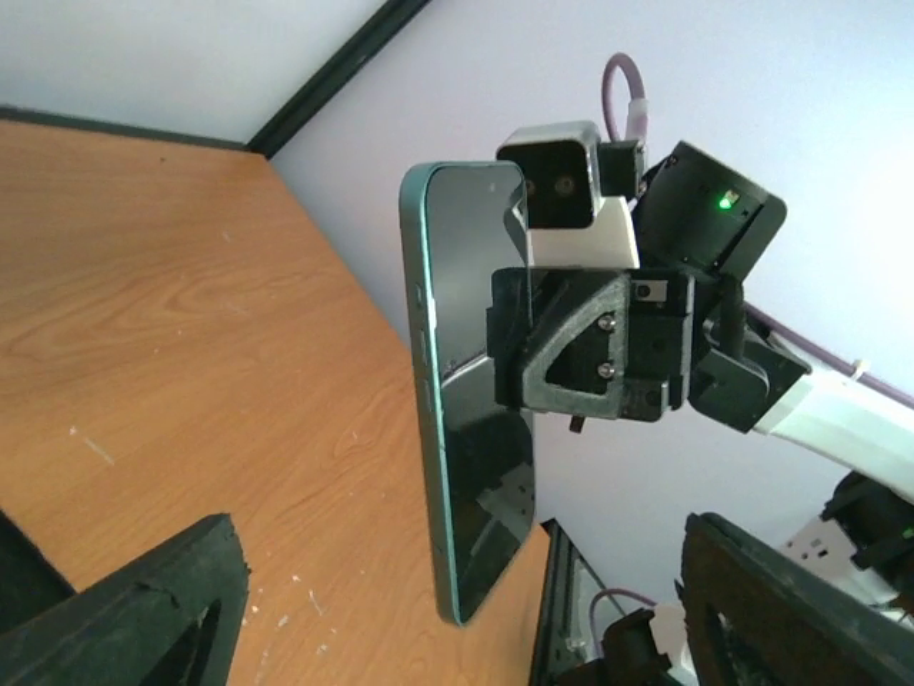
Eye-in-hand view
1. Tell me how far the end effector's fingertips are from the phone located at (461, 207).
My estimate: 0.098 metres.
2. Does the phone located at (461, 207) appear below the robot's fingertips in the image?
No.
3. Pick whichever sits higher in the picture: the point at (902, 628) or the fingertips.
The fingertips are higher in the picture.
